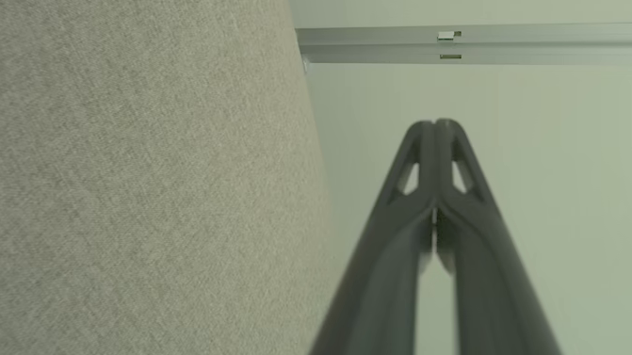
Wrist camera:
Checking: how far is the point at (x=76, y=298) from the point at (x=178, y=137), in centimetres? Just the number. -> 8.4
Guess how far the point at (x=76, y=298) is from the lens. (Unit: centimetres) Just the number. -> 20.4
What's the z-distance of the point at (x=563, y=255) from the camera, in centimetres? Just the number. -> 86.3
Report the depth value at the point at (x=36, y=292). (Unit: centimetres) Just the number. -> 18.8
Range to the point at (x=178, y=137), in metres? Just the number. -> 0.251
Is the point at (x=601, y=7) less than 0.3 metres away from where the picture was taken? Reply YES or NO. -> NO
